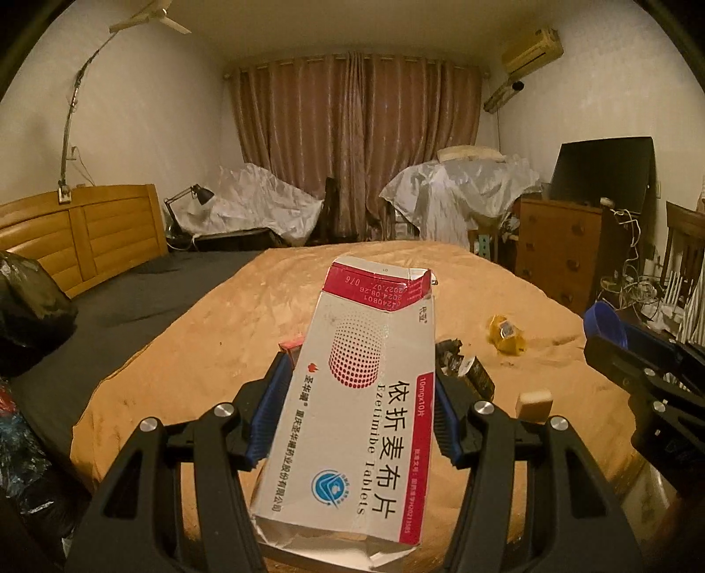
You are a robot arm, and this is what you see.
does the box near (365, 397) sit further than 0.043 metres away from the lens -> Yes.
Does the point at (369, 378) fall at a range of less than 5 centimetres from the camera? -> No.
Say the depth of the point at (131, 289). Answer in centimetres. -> 93.3 centimetres.
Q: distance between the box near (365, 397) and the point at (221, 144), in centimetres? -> 324.9 centimetres.
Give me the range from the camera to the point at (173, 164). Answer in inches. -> 66.7 inches.
